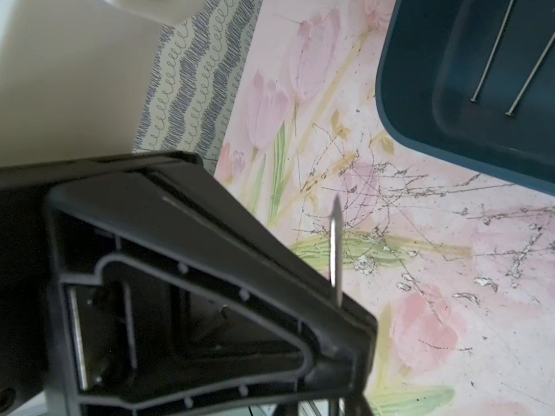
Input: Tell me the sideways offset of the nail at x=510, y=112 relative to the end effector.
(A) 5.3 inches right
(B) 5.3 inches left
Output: A
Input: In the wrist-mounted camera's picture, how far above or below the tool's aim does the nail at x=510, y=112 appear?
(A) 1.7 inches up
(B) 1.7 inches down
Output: A
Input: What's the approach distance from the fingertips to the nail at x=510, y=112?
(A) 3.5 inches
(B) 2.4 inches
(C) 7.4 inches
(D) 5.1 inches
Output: C
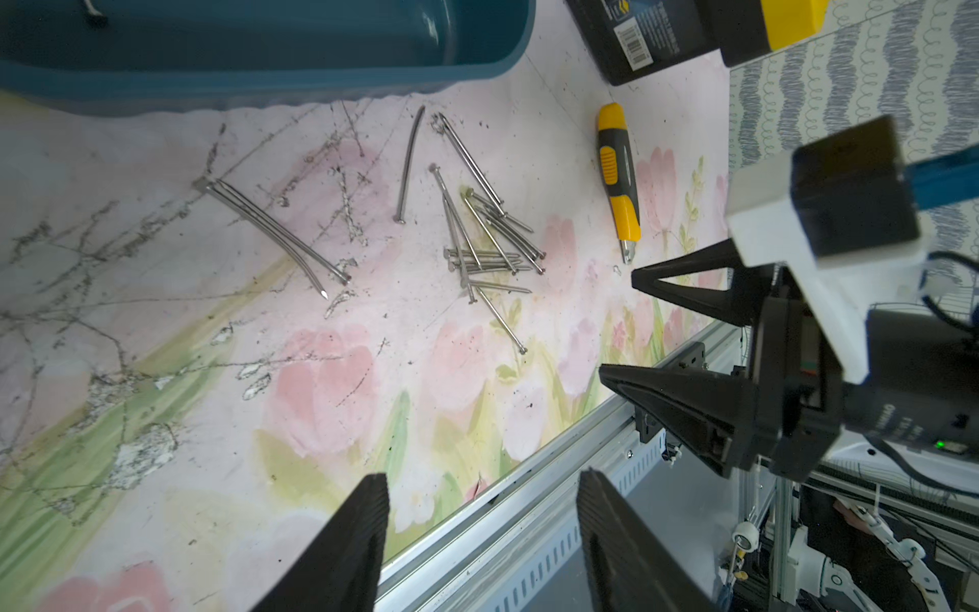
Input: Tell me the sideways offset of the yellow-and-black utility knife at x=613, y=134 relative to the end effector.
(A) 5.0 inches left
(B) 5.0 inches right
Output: B
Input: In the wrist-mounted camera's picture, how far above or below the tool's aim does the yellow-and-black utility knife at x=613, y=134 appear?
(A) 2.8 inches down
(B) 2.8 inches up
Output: B
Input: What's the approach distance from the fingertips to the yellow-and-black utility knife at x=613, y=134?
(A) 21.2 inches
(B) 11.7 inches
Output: B
